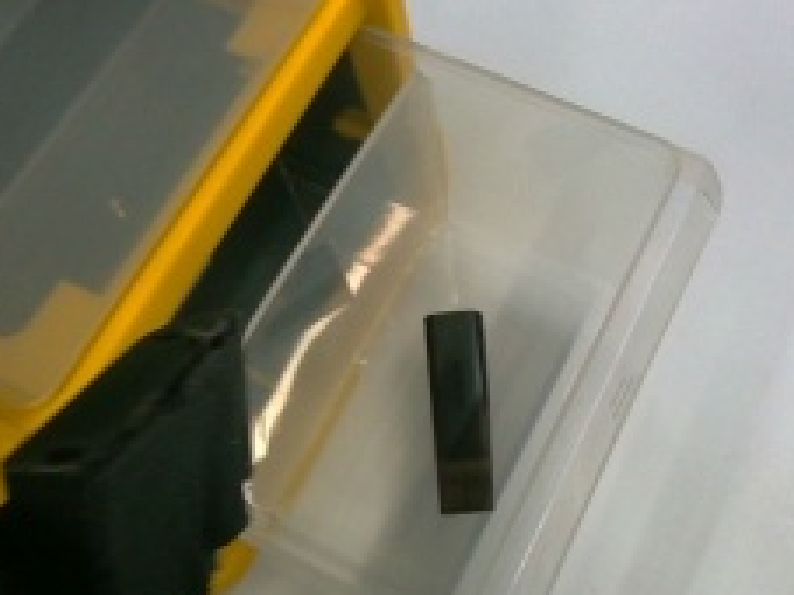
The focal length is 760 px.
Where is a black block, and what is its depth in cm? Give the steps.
Pixel: (459, 414)
Endpoints: (453, 312), (467, 511)
Apparent span = √((467 - 453)² + (511 - 312)²) = 199 px
Real span ≈ 5.9 cm
Depth = focal length × real span / apparent span = 760 × 5.9 / 199 = 22.5 cm
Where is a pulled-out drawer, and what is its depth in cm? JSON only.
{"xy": [634, 316], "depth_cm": 15.7}
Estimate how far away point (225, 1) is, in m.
0.17
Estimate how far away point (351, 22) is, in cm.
17.7
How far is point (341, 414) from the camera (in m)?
0.26
